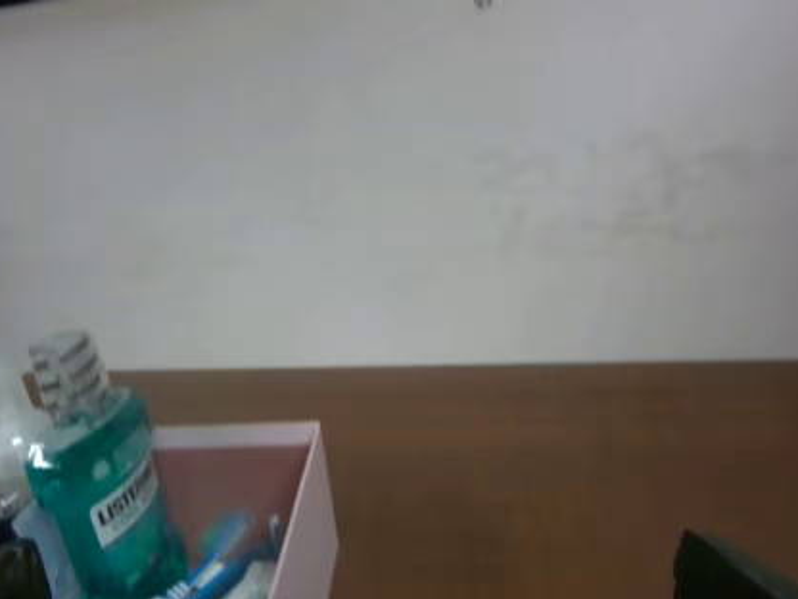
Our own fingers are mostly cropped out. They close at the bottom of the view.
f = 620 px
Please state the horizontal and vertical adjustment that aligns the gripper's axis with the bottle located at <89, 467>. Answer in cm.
12.8 left and 11.3 down

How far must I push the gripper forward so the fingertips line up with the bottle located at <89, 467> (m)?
0.182

